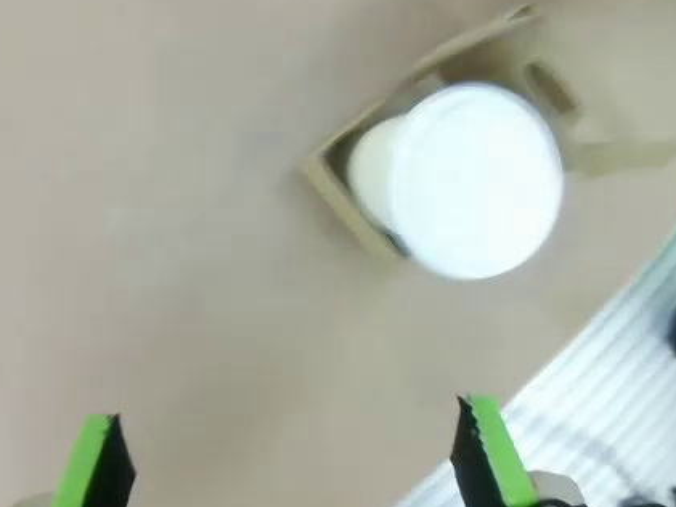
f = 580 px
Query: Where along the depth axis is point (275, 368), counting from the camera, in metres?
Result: 0.42 m
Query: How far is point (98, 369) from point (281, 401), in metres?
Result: 0.14 m
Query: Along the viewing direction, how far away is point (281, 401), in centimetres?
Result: 43 cm
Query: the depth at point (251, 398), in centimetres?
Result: 42 cm
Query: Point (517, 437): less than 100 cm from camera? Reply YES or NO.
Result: YES
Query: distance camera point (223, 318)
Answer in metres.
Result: 0.41 m
